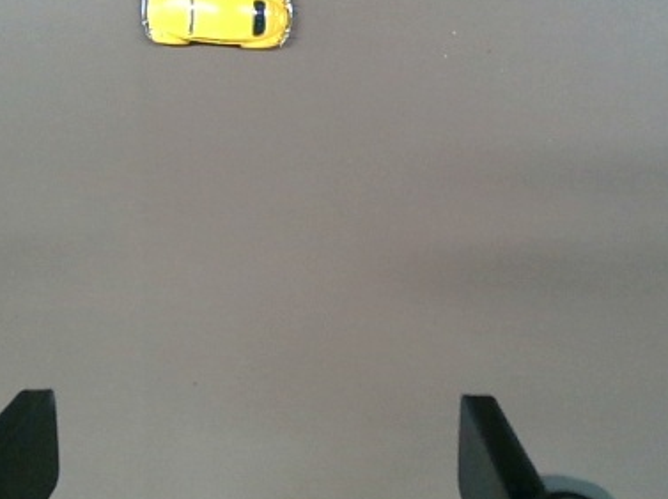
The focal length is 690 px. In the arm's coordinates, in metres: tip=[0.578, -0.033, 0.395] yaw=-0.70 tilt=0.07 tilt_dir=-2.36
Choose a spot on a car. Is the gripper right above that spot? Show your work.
Car: pixel (218, 16)
Where the gripper would land: (293, 145)
Gap right in the picture: about -0.052 m
Gap up in the picture: about 0.101 m
Picture right, in the arm's axes = (cos(yaw), sin(yaw)) = (cos(-0.70), sin(-0.70)) = (0.765, -0.644)
Picture up, in the arm's axes = (-sin(yaw), cos(yaw)) = (0.644, 0.765)
Move = gap right * picture right + gap up * picture up = -0.052 * (0.765, -0.644) + 0.101 * (0.644, 0.765) = (0.025, 0.111) m
Target = tip + move = (0.578, -0.033) + (0.025, 0.111) = (0.603, 0.078) m
Length of the move = sqrt(0.025^2 + 0.111^2) = 0.114 m
Lined up (within 0.02 m)? 0.114 >= 0.02, so no
